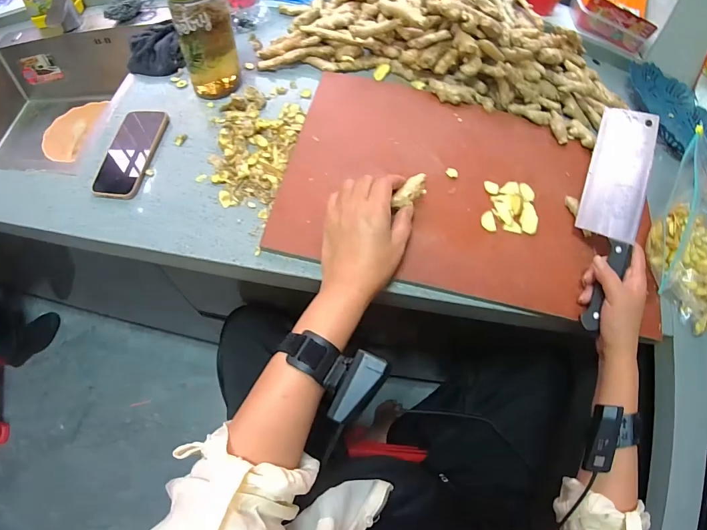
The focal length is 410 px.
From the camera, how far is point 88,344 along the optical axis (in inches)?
44.21

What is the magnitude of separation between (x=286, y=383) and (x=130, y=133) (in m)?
0.41

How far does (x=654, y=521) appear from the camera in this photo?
34.6 centimetres

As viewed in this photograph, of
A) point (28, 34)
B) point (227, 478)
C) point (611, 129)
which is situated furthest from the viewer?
point (28, 34)

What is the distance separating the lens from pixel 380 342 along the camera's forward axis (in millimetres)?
1240

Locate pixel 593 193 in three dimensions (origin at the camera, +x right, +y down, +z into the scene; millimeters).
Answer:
(302, -87, 444)

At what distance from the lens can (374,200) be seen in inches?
15.96

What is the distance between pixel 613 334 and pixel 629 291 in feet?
0.16

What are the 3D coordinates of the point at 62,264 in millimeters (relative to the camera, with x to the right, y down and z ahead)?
(-1018, -3, 1175)

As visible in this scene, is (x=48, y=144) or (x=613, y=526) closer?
(x=613, y=526)

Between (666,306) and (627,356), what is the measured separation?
18.7 centimetres

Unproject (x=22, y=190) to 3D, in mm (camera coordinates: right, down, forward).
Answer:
(-498, -115, 464)

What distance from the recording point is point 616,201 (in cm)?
41.9

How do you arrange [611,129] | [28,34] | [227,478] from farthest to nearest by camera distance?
1. [28,34]
2. [611,129]
3. [227,478]

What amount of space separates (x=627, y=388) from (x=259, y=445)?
1.244 ft

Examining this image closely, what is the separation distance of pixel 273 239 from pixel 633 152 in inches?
17.77

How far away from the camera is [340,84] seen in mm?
561

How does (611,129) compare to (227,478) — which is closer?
(227,478)

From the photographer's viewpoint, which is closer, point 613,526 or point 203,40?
point 613,526

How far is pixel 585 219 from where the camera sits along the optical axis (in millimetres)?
453

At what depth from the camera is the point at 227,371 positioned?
1.996ft

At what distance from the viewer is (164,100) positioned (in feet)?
1.78

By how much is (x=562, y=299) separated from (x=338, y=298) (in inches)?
10.34
